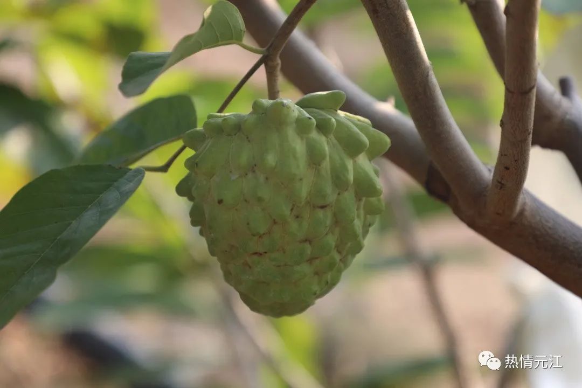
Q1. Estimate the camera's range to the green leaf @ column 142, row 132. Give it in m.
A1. 0.520

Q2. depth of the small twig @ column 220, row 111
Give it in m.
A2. 0.454

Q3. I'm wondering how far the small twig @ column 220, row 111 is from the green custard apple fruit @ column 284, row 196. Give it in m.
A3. 0.057

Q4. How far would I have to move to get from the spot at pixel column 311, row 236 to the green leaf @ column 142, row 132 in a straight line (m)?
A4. 0.131

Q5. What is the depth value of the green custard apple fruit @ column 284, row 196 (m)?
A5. 0.426

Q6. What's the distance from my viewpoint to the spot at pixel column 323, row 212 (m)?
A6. 0.432

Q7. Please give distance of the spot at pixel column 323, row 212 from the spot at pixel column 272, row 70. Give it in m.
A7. 0.067

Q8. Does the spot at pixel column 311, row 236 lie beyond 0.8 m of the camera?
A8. nope

